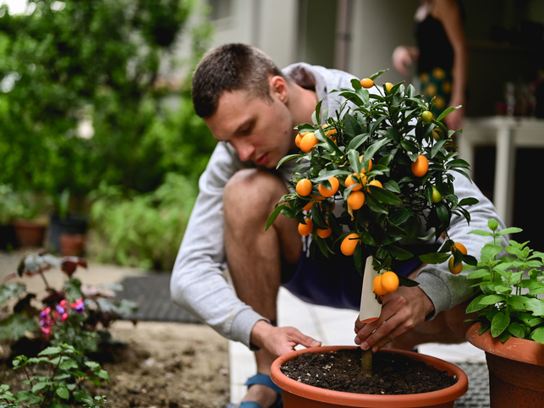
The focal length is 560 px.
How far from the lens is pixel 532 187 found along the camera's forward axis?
12.7 ft

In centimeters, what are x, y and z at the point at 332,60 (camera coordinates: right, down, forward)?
(75, -177, 688)

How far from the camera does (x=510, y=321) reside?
1.14 metres

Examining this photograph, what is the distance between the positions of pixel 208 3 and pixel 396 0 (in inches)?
290

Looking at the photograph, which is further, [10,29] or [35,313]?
[10,29]

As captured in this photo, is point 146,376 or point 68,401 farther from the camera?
point 146,376

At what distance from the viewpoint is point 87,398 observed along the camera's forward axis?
1386mm

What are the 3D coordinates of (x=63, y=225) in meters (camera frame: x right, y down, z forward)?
(-1.91, 0.20, 5.17)

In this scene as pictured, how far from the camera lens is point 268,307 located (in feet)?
5.59

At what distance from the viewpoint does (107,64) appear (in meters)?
5.80

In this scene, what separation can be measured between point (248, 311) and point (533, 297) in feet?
2.37

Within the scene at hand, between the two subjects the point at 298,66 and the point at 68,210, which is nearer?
the point at 298,66

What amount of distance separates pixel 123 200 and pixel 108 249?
102 centimetres

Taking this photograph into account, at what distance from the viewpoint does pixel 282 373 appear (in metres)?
1.17

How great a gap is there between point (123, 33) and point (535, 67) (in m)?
4.02

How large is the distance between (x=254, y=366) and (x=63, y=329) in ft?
2.38

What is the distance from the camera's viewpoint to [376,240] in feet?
3.72

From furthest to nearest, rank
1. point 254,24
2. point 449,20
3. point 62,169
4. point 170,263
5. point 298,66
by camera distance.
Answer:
point 254,24 → point 62,169 → point 170,263 → point 449,20 → point 298,66

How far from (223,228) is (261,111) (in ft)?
1.30

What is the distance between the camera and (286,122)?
1.68m

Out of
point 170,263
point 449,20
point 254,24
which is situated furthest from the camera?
point 254,24

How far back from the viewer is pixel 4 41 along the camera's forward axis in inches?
226

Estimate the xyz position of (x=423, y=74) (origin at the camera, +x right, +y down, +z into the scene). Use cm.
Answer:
(92, -79, 338)
